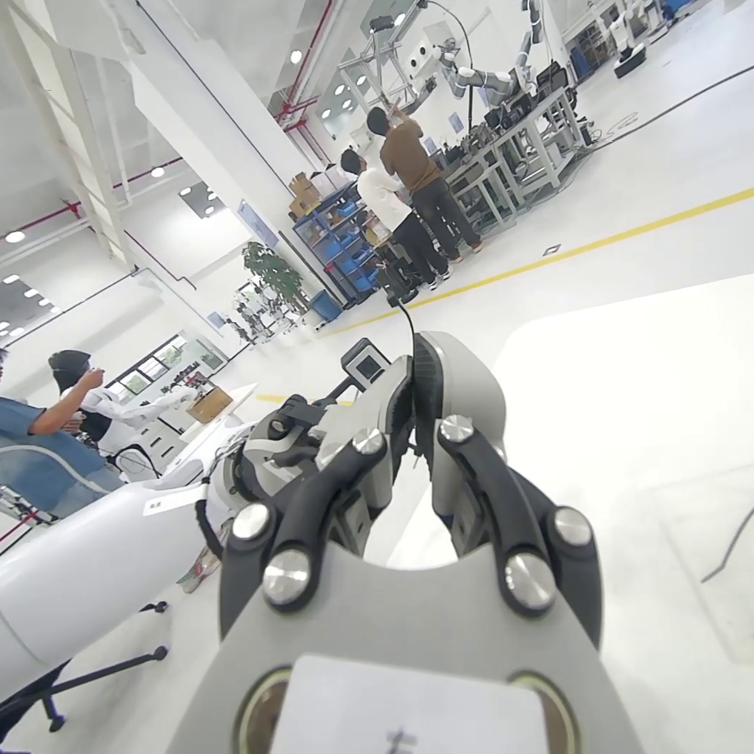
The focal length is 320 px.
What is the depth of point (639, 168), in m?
2.575
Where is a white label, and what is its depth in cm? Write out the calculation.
Pixel: (341, 705)
Endpoints: (284, 704), (540, 704)
Size in the image = 540 - 284 = 256 px
Actual size ~ 3.6 cm
Distance = focal length * actual size / size in the image = 320 * 3.6 / 256 = 4.5 cm
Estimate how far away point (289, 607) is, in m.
0.053
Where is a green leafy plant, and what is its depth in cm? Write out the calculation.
Pixel: (271, 268)
Endpoints: (245, 247), (305, 297)
Size in the image = sqrt((305 - 245)**2 + (297 - 247)**2) = 78 px
Actual size ~ 129.7 cm
Distance = focal length * actual size / size in the image = 320 * 129.7 / 78 = 532.1 cm
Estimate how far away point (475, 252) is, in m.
3.664
